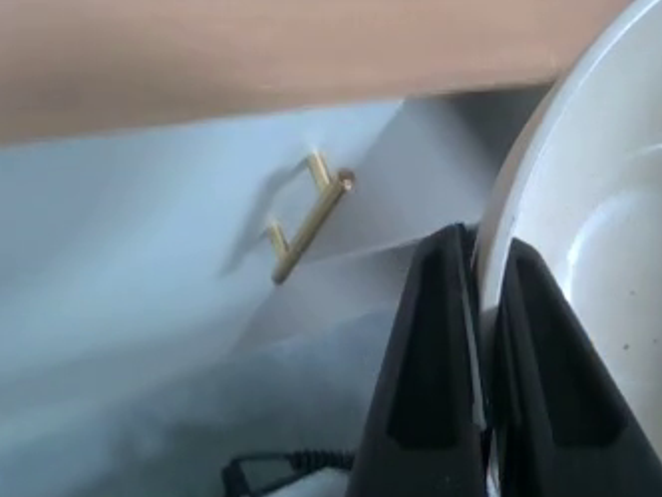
> Range to the spot at pixel 286,322? A rough figure will do. Answer in a sentence.
Looking through the camera, the spot at pixel 286,322 is about 88cm away.
> Range to the spot at pixel 339,352? A rough figure will do. Answer in a sentence.
Looking through the camera, the spot at pixel 339,352 is about 105cm away.
> Range to the spot at pixel 276,420? A rough figure will do. Answer in a sentence.
Looking through the camera, the spot at pixel 276,420 is about 97cm away.
